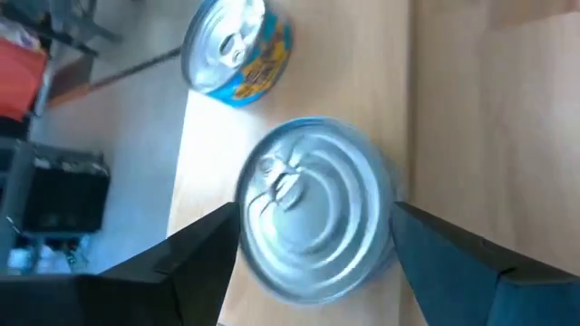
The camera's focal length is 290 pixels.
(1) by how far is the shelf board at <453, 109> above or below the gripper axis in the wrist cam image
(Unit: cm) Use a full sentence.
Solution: In the wrist view, the vertical jog that puts the tool tip in line with the shelf board at <453, 109> is 2.7 centimetres up.
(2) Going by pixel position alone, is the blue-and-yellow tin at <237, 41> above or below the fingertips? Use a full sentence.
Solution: In the image, the blue-and-yellow tin at <237, 41> is above the fingertips.
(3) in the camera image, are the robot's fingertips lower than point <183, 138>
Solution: Yes.
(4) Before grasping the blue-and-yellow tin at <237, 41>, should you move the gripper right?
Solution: No
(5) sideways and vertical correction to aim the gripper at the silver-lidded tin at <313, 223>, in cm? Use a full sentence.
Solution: To line the gripper up with the silver-lidded tin at <313, 223>, it should move 0.1 centimetres to the left and 1.4 centimetres down.
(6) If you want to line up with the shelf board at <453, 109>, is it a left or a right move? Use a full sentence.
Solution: The side of the gripper that the shelf board at <453, 109> is on is the right.
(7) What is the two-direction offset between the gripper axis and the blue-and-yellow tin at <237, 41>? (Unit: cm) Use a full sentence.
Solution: Aligning the claw with the blue-and-yellow tin at <237, 41> in the gripper's frame takes 4.5 centimetres to the left and 6.6 centimetres up.
